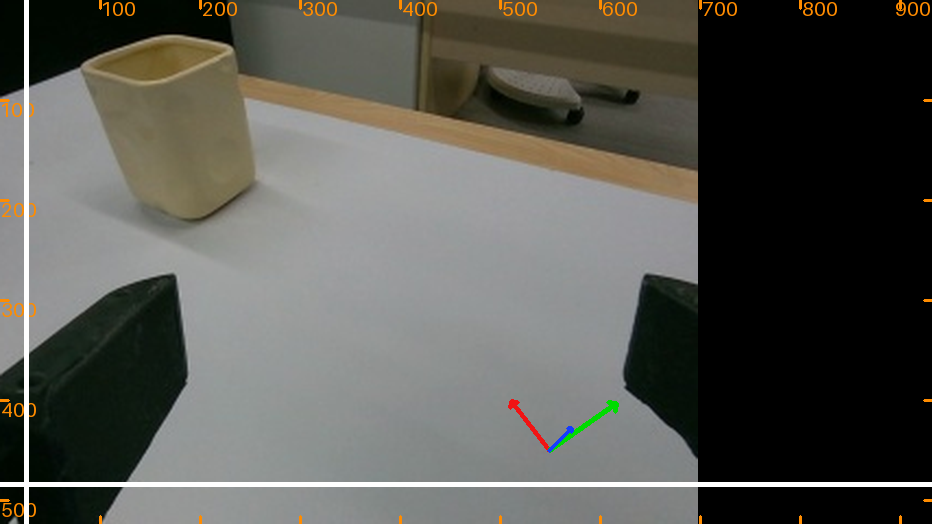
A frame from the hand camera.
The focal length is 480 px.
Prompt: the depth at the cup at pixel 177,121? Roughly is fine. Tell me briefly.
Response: Close to 303 mm.

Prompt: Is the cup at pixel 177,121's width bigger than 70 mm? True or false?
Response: true

